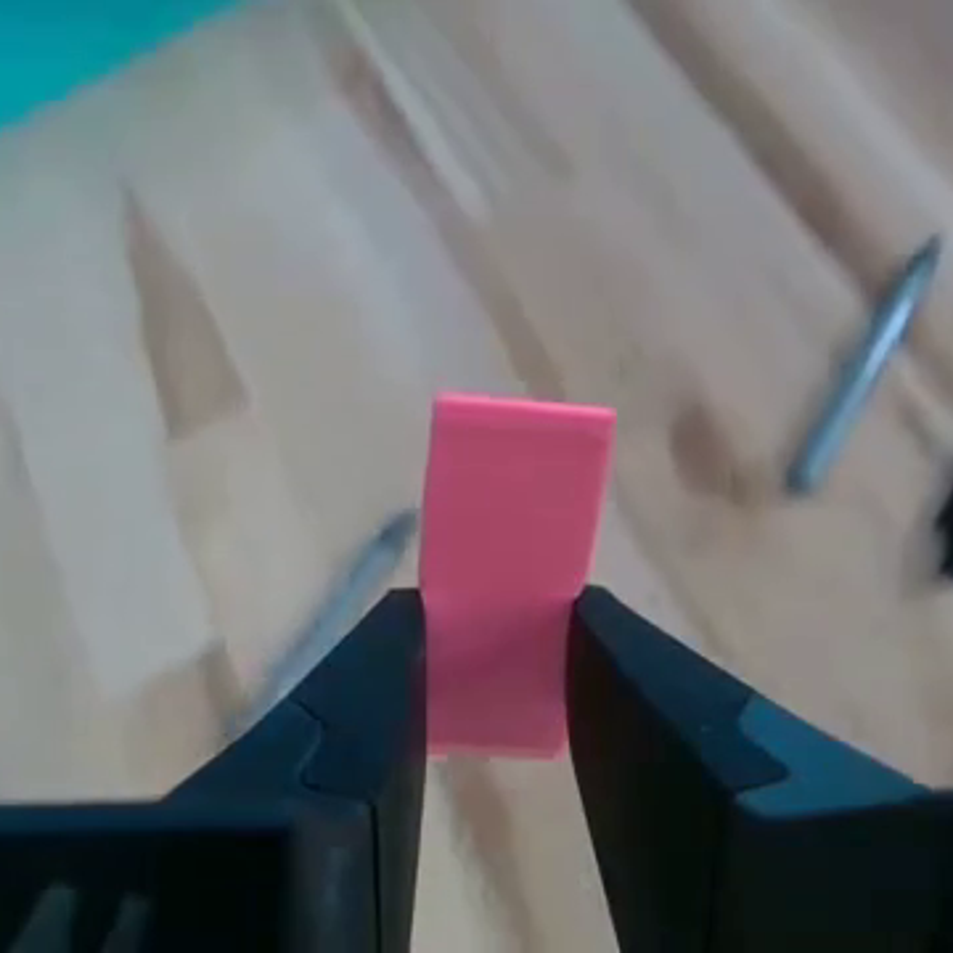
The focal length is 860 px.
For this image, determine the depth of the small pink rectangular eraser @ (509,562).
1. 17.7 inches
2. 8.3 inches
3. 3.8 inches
3.
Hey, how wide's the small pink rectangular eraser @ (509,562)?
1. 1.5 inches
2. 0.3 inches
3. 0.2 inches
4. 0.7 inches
4.
